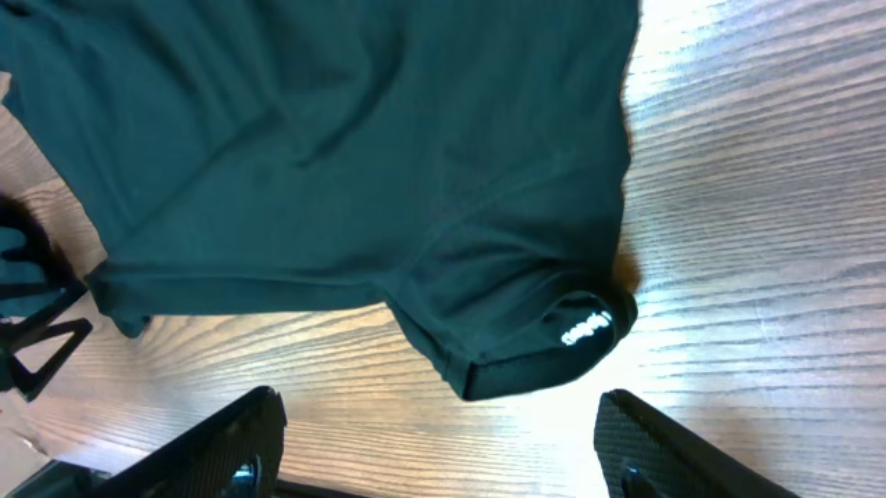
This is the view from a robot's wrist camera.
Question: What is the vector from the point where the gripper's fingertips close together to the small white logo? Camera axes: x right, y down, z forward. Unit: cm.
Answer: (8.2, 0.3, 13.4)

